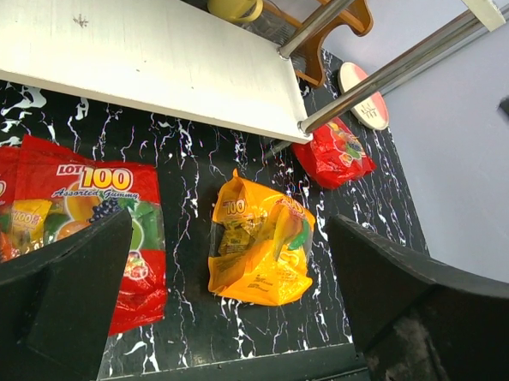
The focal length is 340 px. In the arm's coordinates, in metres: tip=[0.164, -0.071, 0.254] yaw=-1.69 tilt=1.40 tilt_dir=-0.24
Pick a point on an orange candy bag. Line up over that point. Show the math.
Orange candy bag: at (262, 229)
Spot straight below the gripper: (84, 294)
Gap right in the picture: about 0.176 m
Gap up in the picture: about 0.090 m
Picture right, in the arm's axes = (cos(yaw), sin(yaw)) = (cos(-1.69), sin(-1.69)) = (-0.119, -0.993)
Picture up, in the arm's axes = (-sin(yaw), cos(yaw)) = (0.993, -0.119)
Move = gap right * picture right + gap up * picture up = 0.176 * (-0.119, -0.993) + 0.090 * (0.993, -0.119) = (0.068, -0.185) m
Target = tip + move = (0.164, -0.071) + (0.068, -0.185) = (0.232, -0.256) m
Length of the move = sqrt(0.068^2 + (-0.185)^2) = 0.197 m
Lined up before the move (within 0.02 m)? 0.197 >= 0.02, so no
